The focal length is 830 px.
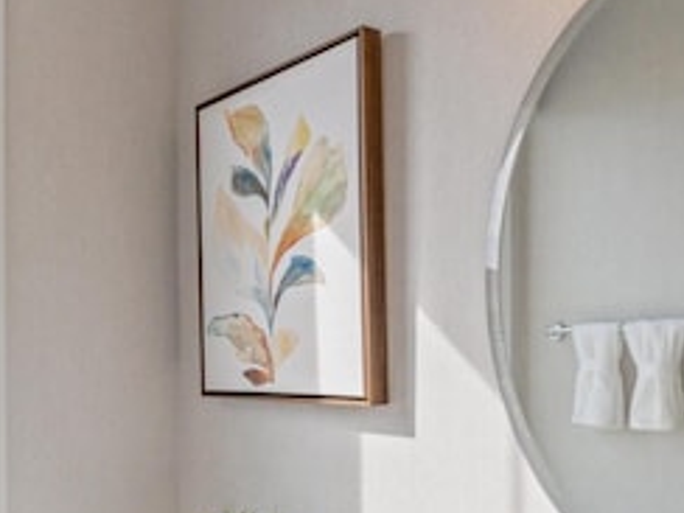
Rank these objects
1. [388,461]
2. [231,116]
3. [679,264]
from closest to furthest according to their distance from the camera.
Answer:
[679,264], [388,461], [231,116]

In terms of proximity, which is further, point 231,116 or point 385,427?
point 231,116

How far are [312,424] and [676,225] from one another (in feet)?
2.48

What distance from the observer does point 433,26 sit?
1613 mm

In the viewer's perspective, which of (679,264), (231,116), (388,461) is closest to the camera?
(679,264)

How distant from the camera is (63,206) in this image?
1.90 metres

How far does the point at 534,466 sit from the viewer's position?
136 centimetres

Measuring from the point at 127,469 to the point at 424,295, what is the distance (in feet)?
2.88

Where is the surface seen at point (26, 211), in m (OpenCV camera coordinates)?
(-0.72, -0.11, 1.83)

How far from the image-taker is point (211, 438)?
1.96 meters

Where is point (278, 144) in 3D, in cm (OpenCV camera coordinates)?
(-14, -23, 181)

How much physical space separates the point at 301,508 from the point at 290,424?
179mm

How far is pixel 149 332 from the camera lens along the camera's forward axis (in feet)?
6.68

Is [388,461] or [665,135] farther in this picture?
[388,461]

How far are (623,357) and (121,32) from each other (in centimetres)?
139

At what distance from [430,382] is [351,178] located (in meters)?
0.41

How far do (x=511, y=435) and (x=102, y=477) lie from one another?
99cm

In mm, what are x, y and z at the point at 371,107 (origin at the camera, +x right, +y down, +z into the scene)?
(37, -264, 1654)

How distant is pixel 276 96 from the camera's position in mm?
1835

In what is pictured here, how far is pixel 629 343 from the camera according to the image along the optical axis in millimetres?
1321

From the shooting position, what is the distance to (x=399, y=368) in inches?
62.4

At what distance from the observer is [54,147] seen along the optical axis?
1901 millimetres
